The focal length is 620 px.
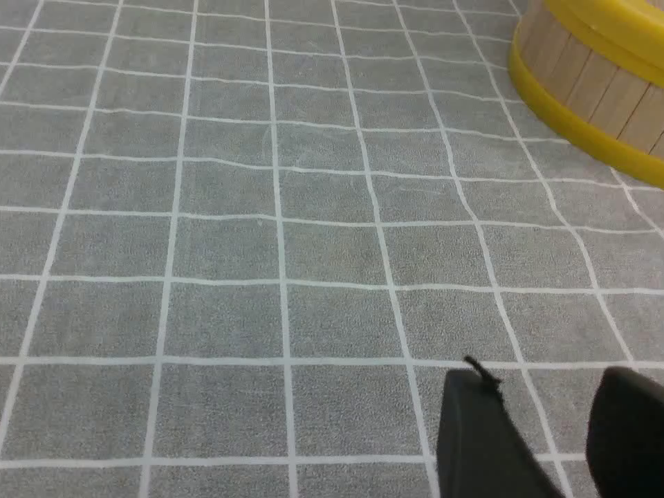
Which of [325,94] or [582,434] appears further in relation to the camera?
[325,94]

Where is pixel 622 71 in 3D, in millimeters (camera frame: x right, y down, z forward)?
(154, -94, 342)

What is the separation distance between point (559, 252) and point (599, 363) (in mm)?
63

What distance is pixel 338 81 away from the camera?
0.386m

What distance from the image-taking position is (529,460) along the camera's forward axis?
0.292 ft

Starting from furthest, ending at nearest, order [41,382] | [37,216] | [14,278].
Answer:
[37,216]
[14,278]
[41,382]

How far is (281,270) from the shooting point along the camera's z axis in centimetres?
27.1

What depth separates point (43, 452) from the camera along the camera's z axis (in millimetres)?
199

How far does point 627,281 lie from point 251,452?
0.198 m

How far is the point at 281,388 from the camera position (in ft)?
0.757

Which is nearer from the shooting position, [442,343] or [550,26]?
[442,343]

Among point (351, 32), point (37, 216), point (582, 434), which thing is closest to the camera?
point (582, 434)

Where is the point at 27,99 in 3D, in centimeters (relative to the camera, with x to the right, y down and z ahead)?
(-15.9, -7.8, 32.1)

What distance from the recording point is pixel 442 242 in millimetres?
301

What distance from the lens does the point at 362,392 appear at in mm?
236

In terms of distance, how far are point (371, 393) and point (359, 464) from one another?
2.9 centimetres

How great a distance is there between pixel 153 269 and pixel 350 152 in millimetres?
131

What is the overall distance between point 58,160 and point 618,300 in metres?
0.269

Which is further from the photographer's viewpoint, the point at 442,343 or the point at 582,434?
the point at 442,343

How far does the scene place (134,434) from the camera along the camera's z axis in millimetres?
209

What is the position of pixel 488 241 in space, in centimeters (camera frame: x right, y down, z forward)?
(7.5, -0.3, 30.6)

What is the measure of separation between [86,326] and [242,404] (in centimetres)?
6.8

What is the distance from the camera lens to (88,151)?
0.991 feet
